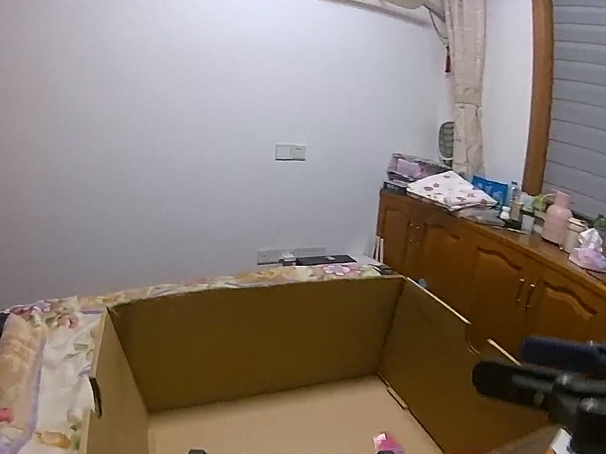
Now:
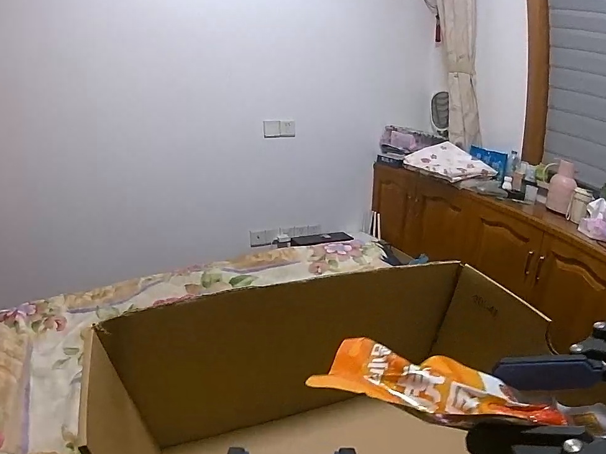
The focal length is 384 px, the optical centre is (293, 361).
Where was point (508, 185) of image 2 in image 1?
[505, 215]
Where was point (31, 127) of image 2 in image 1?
[55, 135]
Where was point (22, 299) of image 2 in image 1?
[39, 297]
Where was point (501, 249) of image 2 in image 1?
[495, 276]
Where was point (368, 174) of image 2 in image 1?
[375, 200]
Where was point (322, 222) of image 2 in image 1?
[328, 245]
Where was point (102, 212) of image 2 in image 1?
[118, 221]
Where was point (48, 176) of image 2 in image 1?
[68, 183]
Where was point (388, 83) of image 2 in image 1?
[397, 112]
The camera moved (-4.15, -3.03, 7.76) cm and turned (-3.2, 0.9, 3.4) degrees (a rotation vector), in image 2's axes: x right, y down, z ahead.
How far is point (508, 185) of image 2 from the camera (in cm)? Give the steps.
Same point in image 1: (505, 215)
Lens distortion: too large to triangulate
Estimated depth ≈ 140.1 cm
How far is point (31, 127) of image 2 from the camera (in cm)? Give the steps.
Same point in image 1: (55, 135)
Lens distortion: too large to triangulate
Estimated depth ≈ 117.5 cm
